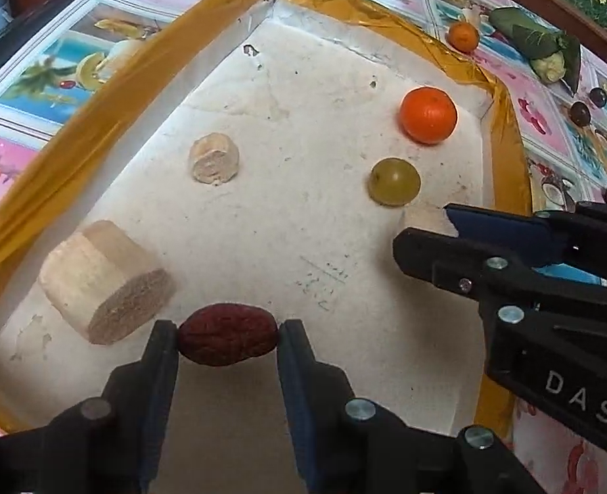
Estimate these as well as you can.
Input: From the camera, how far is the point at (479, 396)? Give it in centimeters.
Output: Around 14.8 centimeters.
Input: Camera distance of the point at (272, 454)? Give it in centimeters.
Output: Approximately 13.0 centimeters.
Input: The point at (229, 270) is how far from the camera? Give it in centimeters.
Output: Maybe 16.1 centimeters.
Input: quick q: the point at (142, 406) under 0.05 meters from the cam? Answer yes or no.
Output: No.
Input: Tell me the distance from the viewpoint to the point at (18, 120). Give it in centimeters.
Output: That's 16.7 centimeters.
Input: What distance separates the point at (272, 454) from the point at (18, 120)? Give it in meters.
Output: 0.203 meters or so.
